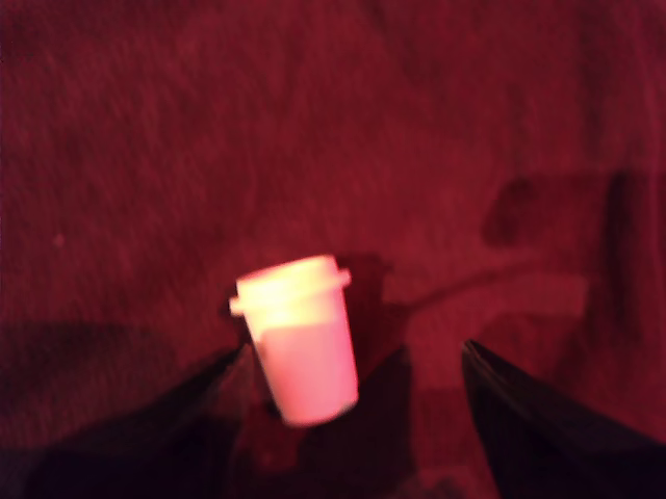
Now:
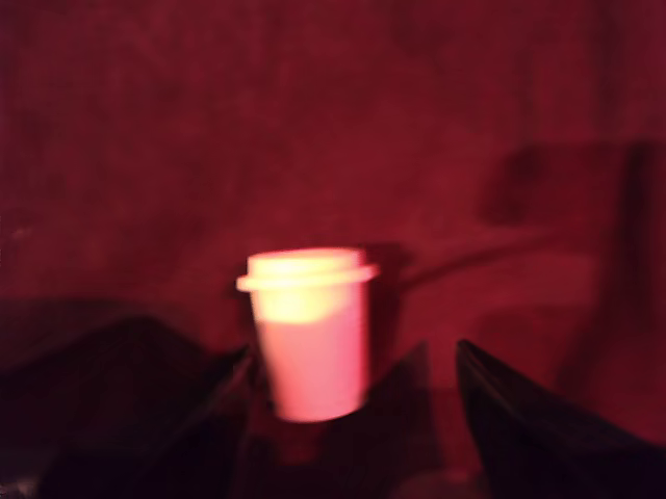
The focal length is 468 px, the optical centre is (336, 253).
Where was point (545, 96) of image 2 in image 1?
[537, 128]
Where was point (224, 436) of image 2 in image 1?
on the gripper
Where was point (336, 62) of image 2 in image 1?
[349, 95]
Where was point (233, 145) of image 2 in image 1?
[255, 168]
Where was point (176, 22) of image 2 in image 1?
[205, 57]
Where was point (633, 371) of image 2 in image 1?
[619, 380]
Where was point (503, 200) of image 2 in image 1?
[499, 221]
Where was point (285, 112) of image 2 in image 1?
[302, 139]
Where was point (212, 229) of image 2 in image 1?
[235, 244]
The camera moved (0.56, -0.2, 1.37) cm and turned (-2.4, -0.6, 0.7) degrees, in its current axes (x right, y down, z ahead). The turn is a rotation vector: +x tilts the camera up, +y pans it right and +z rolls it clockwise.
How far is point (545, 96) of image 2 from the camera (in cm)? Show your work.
Match in image 1: (537, 128)
Lens distortion: small
With the camera's turn undone = (537, 128) rotated by (2.4, 0.6, -0.7) degrees = (544, 104)
Disparity in y = 104 - 96 = 8 px, too small to triangulate
Depth ≈ 16.4 cm
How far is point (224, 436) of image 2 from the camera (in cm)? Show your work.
Match in image 1: it moves with the camera, so can't triangulate
Depth ≈ 10.2 cm
